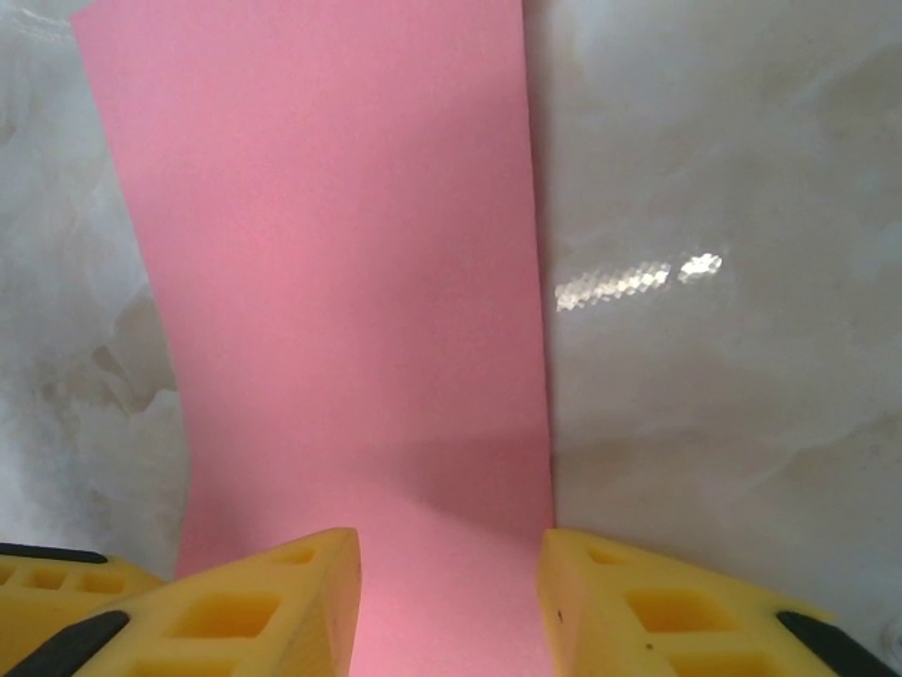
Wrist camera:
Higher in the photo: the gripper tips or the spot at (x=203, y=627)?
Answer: the gripper tips
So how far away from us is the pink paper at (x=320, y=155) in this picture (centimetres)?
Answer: 10
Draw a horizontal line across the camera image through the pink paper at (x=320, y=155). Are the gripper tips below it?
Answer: yes
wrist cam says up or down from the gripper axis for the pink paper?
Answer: up
